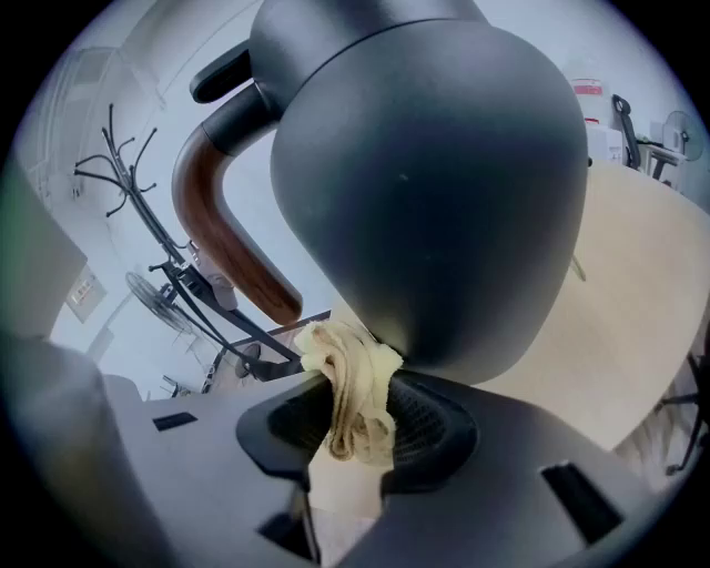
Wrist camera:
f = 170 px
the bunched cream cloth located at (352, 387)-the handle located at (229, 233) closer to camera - The handle
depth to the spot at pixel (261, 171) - 76.8 centimetres
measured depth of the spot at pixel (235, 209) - 88.5 centimetres
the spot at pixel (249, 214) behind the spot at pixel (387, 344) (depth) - 82.6 centimetres
